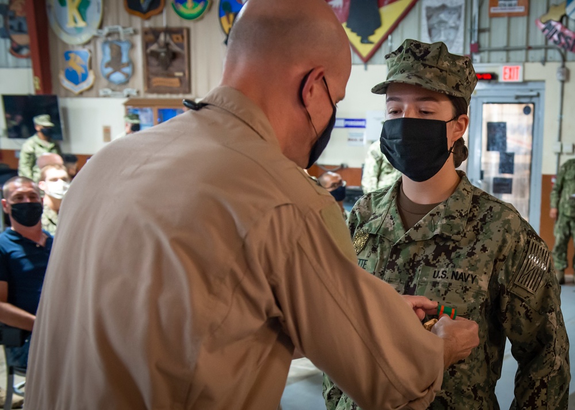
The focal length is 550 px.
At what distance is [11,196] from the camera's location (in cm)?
348

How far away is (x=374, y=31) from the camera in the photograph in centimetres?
779

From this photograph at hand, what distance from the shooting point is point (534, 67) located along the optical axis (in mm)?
7051

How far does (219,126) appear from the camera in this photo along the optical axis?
1.01 metres

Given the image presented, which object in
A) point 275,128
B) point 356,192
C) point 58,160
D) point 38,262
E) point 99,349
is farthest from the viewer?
point 356,192

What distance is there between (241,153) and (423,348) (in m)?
0.50

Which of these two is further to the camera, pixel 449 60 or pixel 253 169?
pixel 449 60

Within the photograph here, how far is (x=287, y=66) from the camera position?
1066 millimetres

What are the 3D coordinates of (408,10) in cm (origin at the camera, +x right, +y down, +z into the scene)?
(168, -269, 761)

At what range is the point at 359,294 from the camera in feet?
3.17

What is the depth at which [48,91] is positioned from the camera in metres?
9.87

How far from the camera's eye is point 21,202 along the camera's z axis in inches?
134

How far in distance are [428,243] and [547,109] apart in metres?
6.26

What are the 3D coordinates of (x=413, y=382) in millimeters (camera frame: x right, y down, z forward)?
(235, 333, 1028)

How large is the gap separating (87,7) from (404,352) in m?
9.89

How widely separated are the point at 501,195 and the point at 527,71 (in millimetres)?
1651

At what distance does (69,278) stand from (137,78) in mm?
8878

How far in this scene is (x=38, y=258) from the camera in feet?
10.8

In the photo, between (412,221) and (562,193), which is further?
(562,193)

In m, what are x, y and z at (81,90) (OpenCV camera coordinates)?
(-3.63, -2.02, 9.70)

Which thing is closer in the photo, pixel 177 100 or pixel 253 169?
pixel 253 169

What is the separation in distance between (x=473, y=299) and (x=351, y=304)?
0.68m

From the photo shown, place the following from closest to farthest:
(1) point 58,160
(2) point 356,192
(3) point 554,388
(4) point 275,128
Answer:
(4) point 275,128 < (3) point 554,388 < (1) point 58,160 < (2) point 356,192
